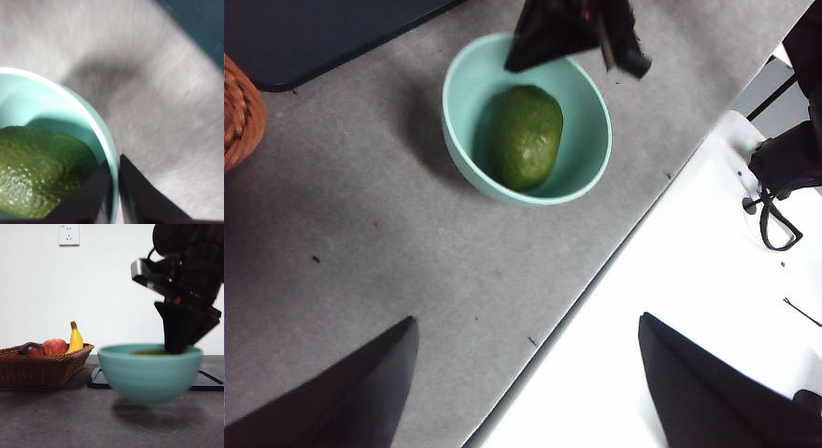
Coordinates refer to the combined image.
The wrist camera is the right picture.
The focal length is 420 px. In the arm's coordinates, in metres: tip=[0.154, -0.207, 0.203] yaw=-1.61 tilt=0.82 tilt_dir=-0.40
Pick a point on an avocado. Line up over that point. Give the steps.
Avocado: at (526, 136)
Spot straight below the gripper: (434, 371)
Error right in the image ≈ 0.044 m
Error up in the image ≈ 0.158 m
Image right, in the arm's axes = (cos(yaw), sin(yaw)) = (cos(-1.61), sin(-1.61)) = (-0.039, -0.999)
Image up, in the arm's axes = (-sin(yaw), cos(yaw)) = (0.999, -0.039)
Move = error right * image right + error up * image up = 0.044 * (-0.039, -0.999) + 0.158 * (0.999, -0.039) = (0.156, -0.050) m
Target = tip + move = (0.154, -0.207) + (0.156, -0.050) = (0.310, -0.257) m
Length of the move = sqrt(0.156^2 + (-0.050)^2) = 0.164 m
Lined up to begin with (within 0.02 m)? 0.164 >= 0.02, so no
